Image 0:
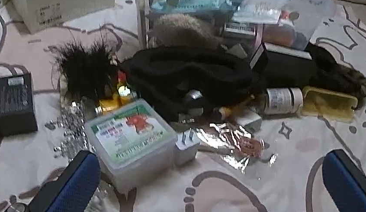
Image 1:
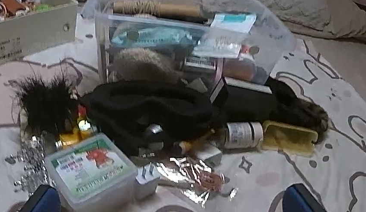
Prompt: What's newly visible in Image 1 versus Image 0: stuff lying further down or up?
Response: Up.

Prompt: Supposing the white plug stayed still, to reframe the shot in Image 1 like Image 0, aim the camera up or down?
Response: Down.

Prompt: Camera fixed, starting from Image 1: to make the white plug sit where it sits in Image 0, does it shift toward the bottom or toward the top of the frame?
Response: Toward the top.

